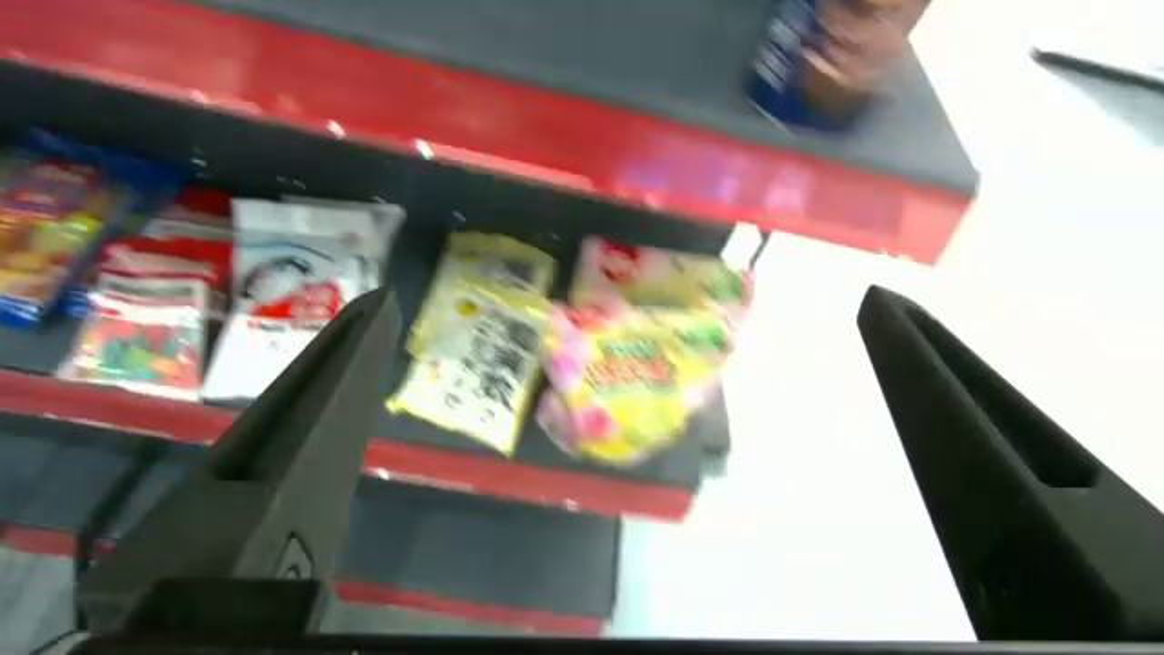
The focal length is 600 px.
width of the sachets @ x=470, y=346 in cm? Reply in plain English.

14 cm

What depth does the camera see the sachets @ x=470, y=346 at in cm? Reply in plain English.

I'd say 65 cm.

